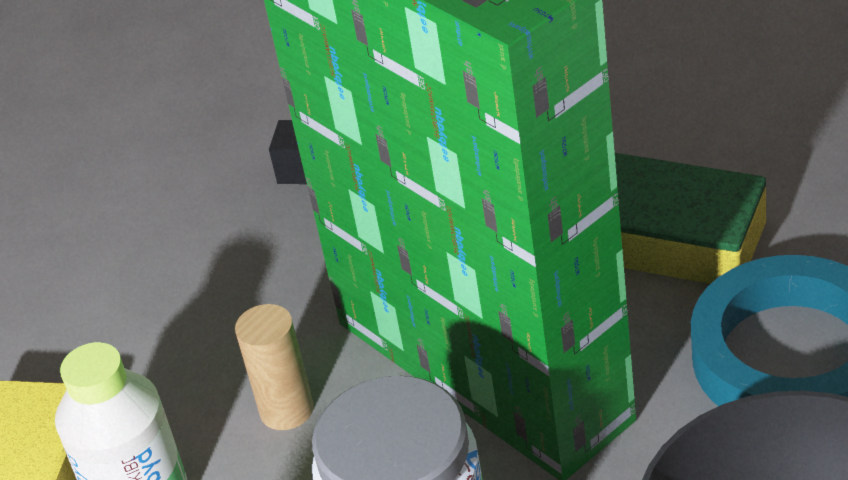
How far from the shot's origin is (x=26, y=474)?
958 mm

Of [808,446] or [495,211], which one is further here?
[808,446]

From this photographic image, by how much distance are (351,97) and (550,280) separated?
0.133 meters

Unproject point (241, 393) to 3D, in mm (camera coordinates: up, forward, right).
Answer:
(-86, 1029, -102)

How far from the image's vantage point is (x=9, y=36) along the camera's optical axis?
1.317 m

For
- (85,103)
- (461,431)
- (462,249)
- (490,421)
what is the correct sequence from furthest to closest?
(85,103)
(490,421)
(462,249)
(461,431)

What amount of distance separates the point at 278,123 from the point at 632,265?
251mm

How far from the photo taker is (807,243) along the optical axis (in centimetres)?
105.6

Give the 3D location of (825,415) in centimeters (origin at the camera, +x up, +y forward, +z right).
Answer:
(-8.6, 90.1, 19.7)

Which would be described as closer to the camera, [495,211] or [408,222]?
[495,211]

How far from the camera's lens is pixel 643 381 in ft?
3.267

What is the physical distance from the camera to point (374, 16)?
0.829m

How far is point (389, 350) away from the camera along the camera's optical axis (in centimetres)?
102.5

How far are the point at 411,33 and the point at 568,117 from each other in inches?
3.10

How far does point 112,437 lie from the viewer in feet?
2.980

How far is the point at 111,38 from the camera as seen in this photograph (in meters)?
1.298

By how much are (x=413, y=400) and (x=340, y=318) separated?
0.228 m
